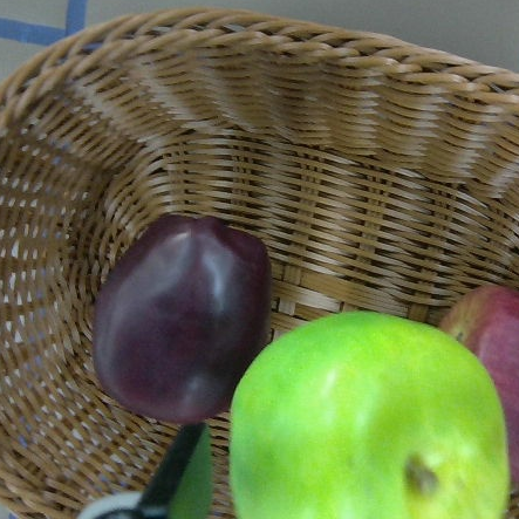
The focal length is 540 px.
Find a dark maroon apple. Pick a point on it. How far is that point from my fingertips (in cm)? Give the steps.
Where the fingertips would meet: pixel (369, 434), depth ≈ 16.0 cm
Dark maroon apple: pixel (182, 305), depth ≈ 22.1 cm
Forward = object depth − fingertip depth = 22.1 − 16.0 = 6.1 cm
Right of the fingertips ≈ -7.1 cm
Down from the fingertips ≈ -3.0 cm
Distance = √(forward² + right² + down²) = √(6.1² + (-7.1)² + (-3.0)²) = 9.8 cm
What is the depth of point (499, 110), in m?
0.219
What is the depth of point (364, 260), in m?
0.278
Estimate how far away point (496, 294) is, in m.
0.230
